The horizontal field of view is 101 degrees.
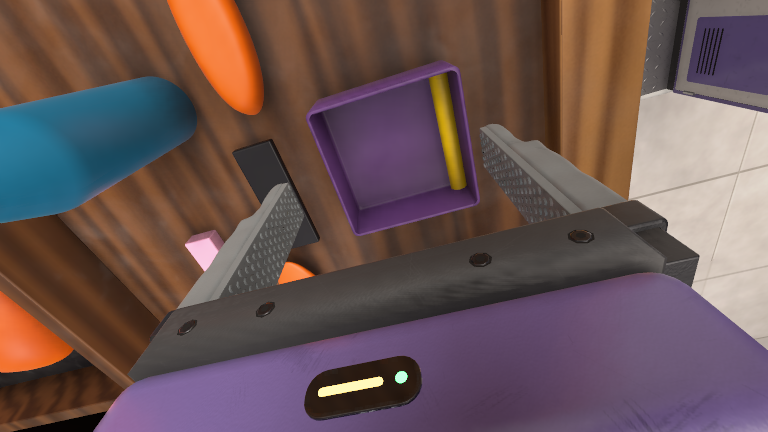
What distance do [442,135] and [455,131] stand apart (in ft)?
0.039

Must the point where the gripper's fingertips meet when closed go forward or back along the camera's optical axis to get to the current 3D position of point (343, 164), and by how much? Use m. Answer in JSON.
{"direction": "forward", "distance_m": 0.127}

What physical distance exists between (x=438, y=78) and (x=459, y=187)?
0.103 m

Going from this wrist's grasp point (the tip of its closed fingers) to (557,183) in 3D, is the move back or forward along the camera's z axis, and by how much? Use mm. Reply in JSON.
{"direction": "back", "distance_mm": 81}

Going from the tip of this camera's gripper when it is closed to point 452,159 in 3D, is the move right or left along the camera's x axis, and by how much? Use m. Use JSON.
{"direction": "right", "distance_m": 0.063}

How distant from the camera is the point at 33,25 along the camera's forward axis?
249mm

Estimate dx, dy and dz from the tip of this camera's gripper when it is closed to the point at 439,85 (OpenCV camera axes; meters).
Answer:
(0.045, -0.084, 0.078)

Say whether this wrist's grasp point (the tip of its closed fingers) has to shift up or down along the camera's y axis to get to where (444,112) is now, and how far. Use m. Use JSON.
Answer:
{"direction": "up", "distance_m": 0.065}

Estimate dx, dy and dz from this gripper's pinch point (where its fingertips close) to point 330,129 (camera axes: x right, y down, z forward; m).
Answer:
(-0.050, -0.056, 0.109)

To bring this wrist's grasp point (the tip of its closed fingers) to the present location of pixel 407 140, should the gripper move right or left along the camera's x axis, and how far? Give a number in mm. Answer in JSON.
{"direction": "right", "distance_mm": 21}

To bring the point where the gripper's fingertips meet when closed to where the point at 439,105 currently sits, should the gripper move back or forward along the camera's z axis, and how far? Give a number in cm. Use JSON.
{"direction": "forward", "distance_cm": 8.7}

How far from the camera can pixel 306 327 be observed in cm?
6.6

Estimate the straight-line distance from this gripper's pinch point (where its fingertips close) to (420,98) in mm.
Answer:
130

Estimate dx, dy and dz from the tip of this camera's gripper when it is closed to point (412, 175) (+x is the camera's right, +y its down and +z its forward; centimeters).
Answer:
(2.8, -1.7, 13.5)

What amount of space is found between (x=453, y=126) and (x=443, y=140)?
1.5 cm

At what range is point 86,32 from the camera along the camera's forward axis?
0.252 metres

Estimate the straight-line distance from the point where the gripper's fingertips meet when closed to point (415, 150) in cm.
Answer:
13.1

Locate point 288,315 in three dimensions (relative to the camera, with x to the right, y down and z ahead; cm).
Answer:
(-2.1, 2.2, 7.0)

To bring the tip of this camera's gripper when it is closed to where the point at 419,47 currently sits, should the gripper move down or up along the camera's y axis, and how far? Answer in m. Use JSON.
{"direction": "up", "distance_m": 0.117}

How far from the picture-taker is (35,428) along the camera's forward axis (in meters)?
0.450
